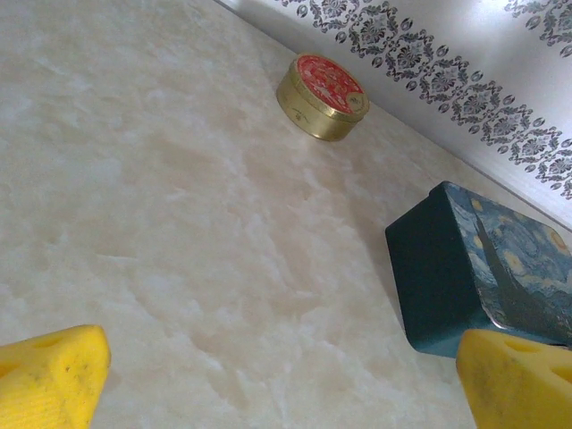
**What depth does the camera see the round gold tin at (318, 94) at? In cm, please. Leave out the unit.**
35.5

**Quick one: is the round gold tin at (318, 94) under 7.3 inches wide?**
Yes

